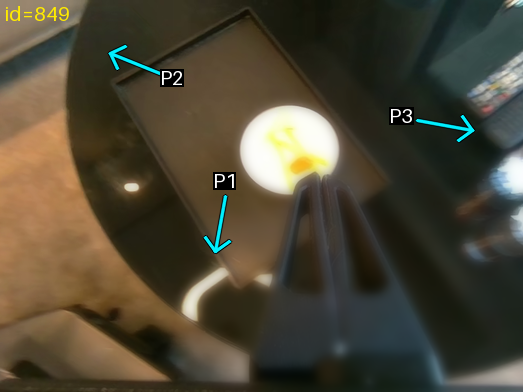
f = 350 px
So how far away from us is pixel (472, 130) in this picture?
Pixel (472, 130) is at a depth of 0.463 metres.
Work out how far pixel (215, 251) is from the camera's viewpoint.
From the viewpoint of this photo, pixel (215, 251) is 0.459 metres away.
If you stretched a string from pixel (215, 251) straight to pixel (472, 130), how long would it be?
The distance of pixel (215, 251) from pixel (472, 130) is about 0.387 metres.
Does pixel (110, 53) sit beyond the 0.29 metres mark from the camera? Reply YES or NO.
YES.
